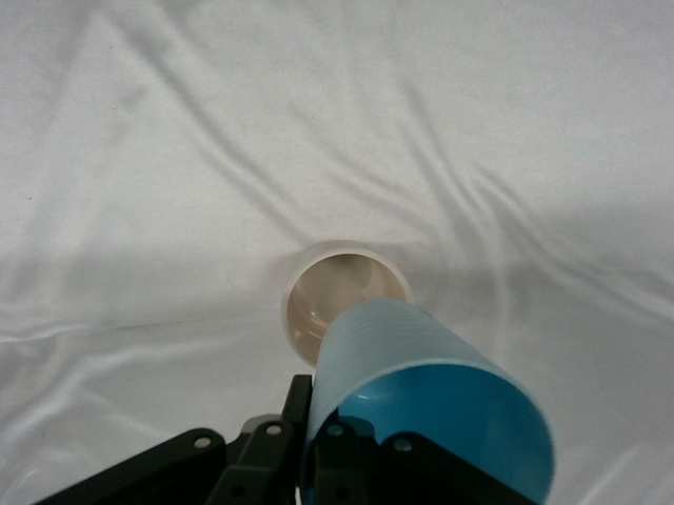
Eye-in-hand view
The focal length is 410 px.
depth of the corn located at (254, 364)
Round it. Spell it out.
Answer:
No corn in view
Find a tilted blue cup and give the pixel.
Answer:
(421, 400)
